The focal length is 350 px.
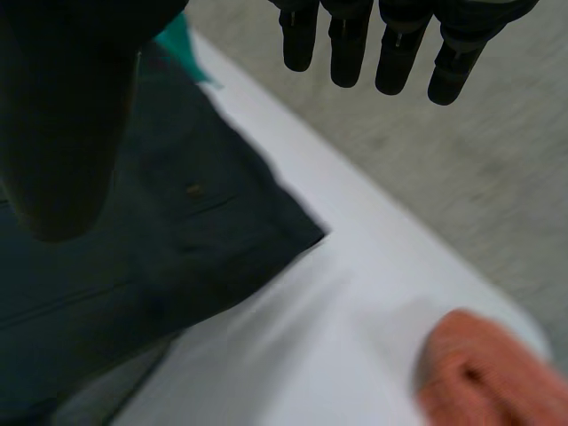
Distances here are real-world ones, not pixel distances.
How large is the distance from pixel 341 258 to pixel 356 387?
164mm

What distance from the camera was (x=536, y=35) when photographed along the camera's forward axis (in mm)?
525

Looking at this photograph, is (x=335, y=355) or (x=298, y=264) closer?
(x=335, y=355)

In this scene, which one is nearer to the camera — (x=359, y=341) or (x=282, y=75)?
(x=359, y=341)

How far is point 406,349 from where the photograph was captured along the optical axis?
36.9 centimetres

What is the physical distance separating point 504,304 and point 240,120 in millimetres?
559

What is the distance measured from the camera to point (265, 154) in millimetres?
533

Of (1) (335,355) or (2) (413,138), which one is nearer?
(1) (335,355)

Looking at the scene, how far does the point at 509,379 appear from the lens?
26.2 centimetres

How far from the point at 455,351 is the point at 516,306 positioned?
0.448 meters

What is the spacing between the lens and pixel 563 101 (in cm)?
52.8

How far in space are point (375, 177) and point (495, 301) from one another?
306 millimetres

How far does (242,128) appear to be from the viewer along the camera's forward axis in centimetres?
56.3

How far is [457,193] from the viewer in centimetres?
63.5

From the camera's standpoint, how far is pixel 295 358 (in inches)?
11.28

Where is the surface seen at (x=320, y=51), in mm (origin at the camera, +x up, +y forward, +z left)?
(319, 699, -80)

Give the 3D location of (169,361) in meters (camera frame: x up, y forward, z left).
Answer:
(-0.101, 0.232, 0.075)

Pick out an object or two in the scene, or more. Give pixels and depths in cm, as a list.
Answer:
- orange cloth (484, 377): 26.8 cm
